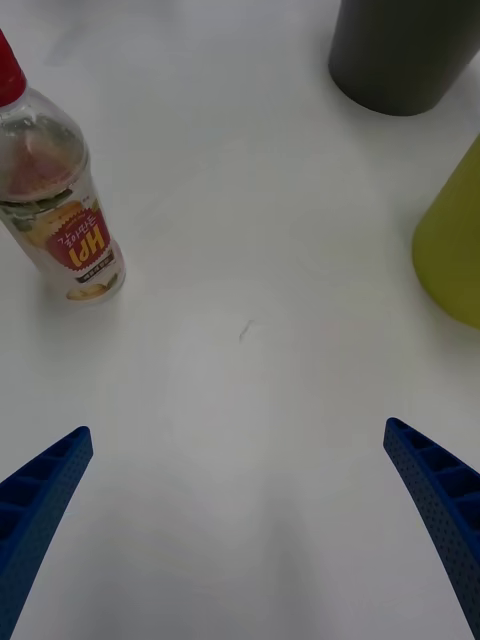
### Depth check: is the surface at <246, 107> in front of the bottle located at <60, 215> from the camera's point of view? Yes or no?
No.

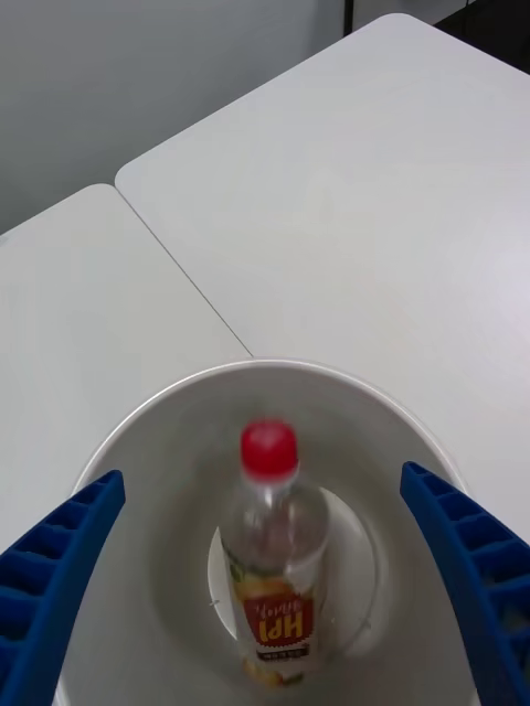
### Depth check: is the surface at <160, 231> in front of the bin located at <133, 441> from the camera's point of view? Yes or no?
No.

